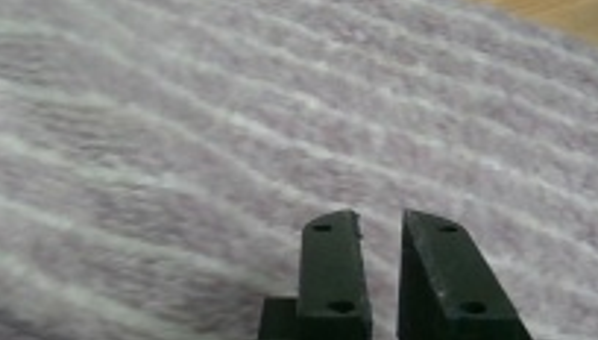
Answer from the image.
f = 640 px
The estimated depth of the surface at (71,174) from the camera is 14.0 cm.
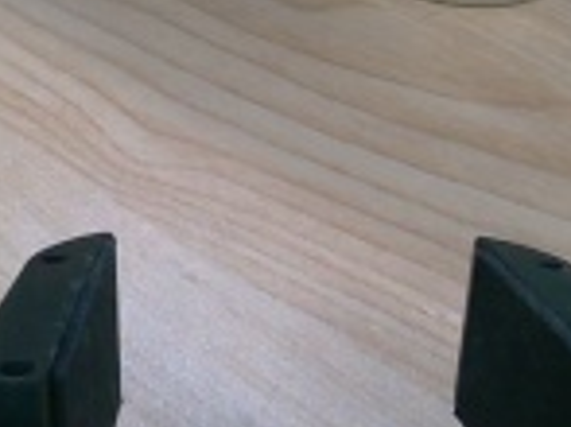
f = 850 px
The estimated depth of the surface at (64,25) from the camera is 18.3 cm.
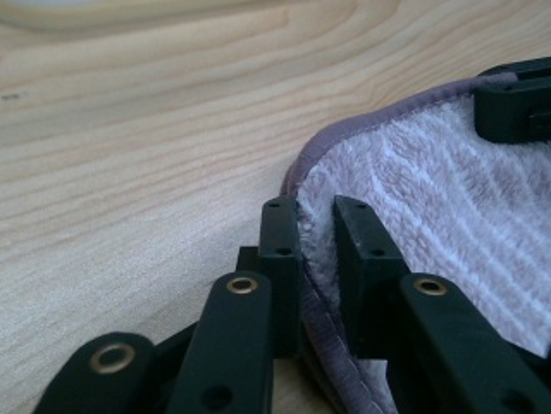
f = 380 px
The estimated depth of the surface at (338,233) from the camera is 9.4 cm.
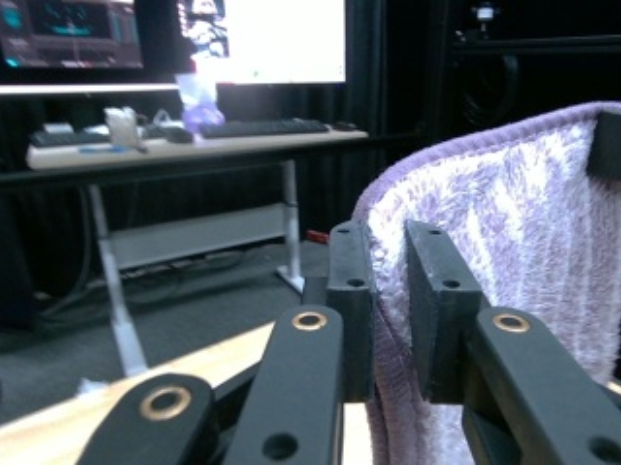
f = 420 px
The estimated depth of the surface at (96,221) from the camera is 151.4 cm.
